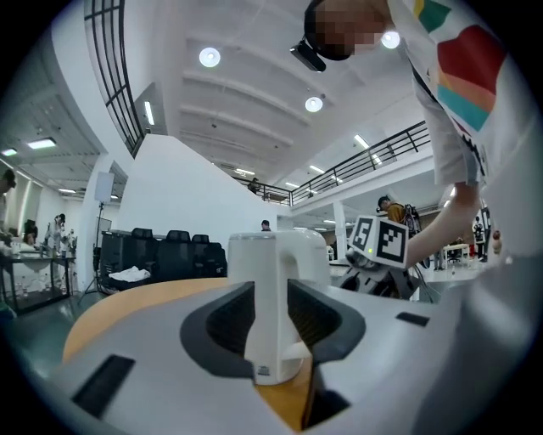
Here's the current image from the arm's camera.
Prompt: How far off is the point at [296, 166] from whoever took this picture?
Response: approx. 693.1 centimetres

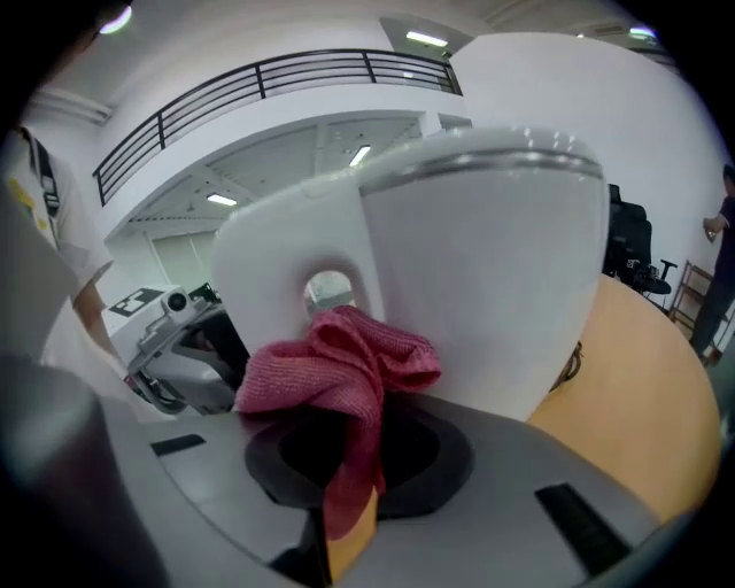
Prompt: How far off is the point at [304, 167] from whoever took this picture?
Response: approx. 364.3 centimetres

